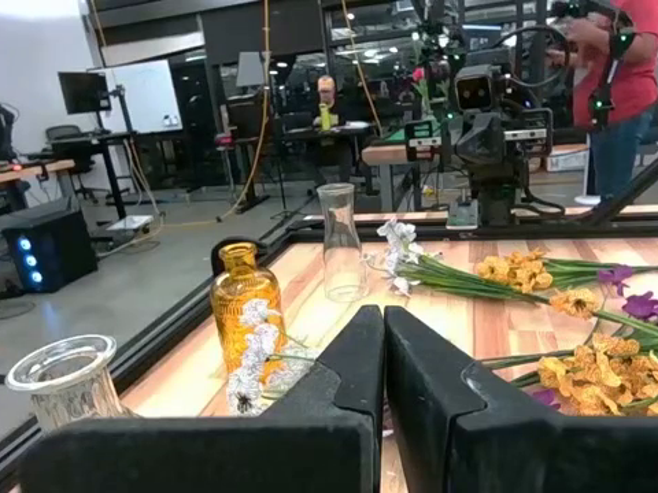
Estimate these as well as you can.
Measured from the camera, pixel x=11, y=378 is 22 cm away.
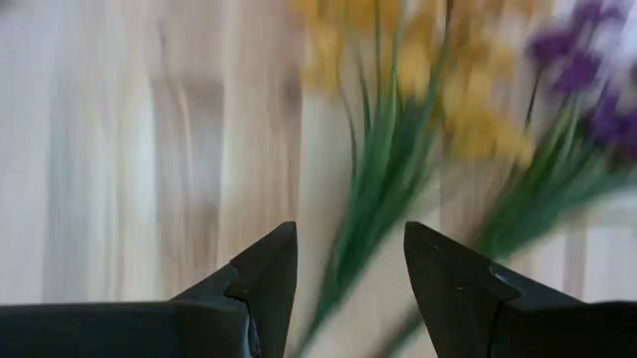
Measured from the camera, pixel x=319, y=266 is 19 cm away.
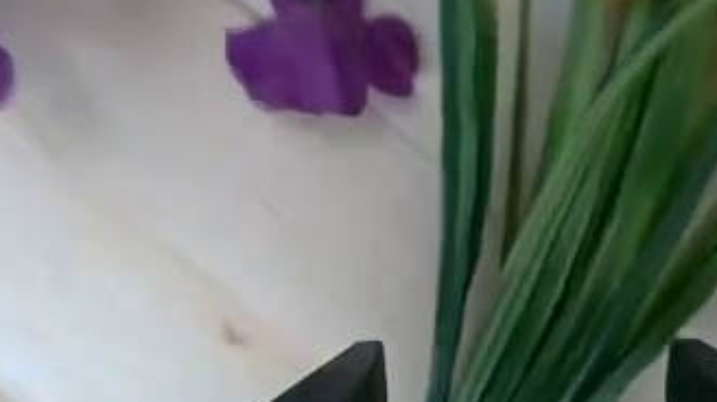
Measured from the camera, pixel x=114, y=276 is 14 cm away.
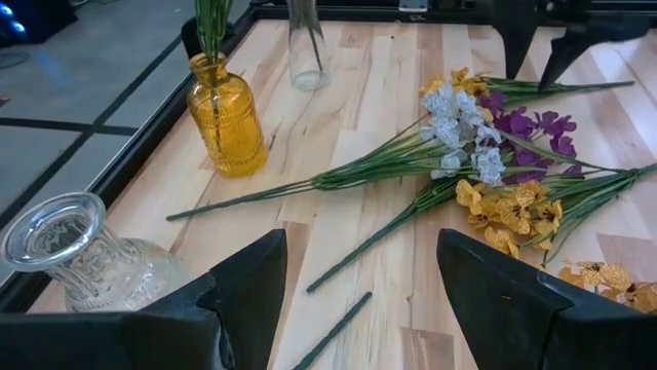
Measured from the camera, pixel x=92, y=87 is 219 cm away.
